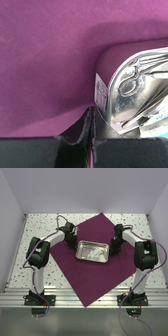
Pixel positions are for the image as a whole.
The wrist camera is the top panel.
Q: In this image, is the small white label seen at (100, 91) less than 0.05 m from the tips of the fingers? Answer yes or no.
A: Yes
